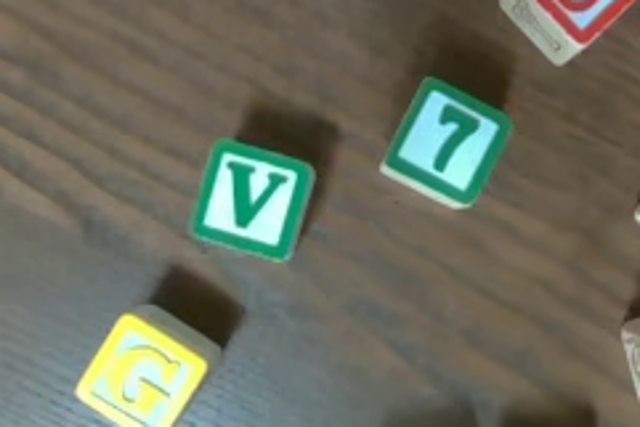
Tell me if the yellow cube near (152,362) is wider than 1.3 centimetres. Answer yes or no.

yes

